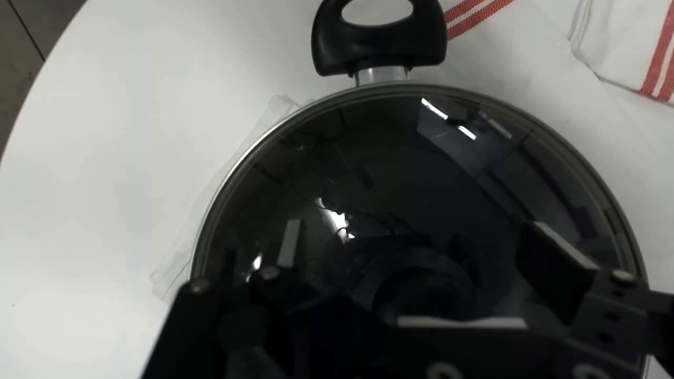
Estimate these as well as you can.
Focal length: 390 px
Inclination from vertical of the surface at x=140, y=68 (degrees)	90
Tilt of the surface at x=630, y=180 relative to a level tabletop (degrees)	0
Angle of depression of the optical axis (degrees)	84
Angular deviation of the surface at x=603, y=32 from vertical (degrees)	89
